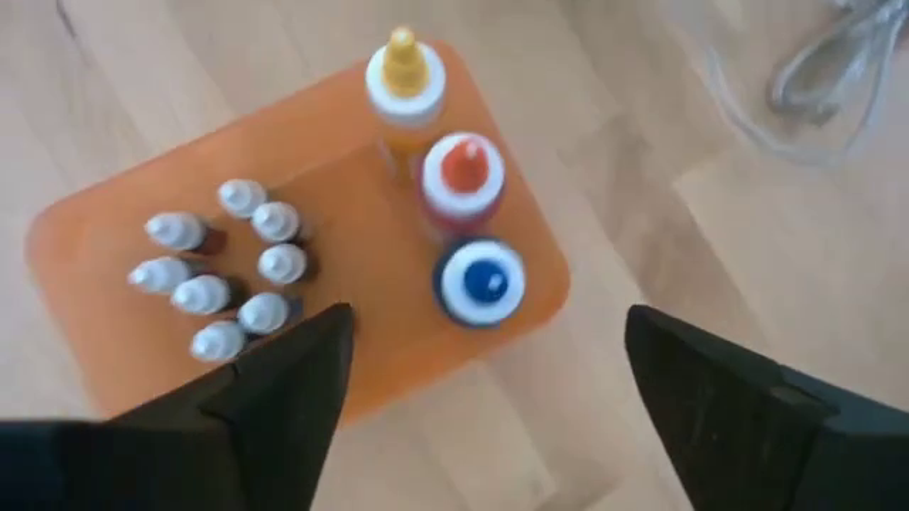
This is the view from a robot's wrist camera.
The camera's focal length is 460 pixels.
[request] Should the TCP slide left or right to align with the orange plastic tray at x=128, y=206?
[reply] left
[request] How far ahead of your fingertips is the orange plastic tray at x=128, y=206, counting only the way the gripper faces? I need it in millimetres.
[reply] approximately 138 millimetres
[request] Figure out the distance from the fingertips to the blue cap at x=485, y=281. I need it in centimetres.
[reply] approximately 3.9 centimetres
